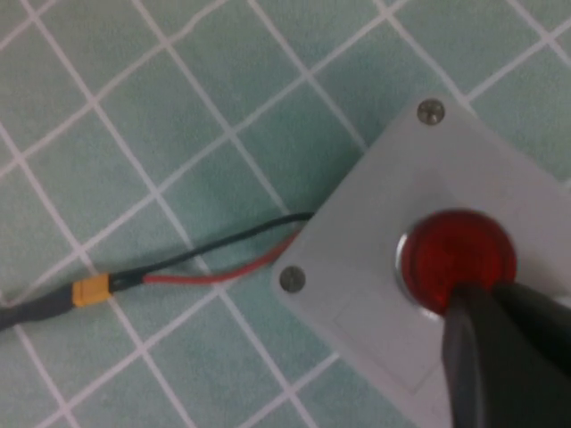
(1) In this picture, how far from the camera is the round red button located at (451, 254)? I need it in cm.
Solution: 13.0
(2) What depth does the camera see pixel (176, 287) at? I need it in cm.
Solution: 22.3
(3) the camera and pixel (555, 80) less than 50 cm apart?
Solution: Yes.
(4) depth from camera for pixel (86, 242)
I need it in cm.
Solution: 23.1
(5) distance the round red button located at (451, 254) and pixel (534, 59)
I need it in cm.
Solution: 12.4
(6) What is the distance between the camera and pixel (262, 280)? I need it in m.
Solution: 0.218
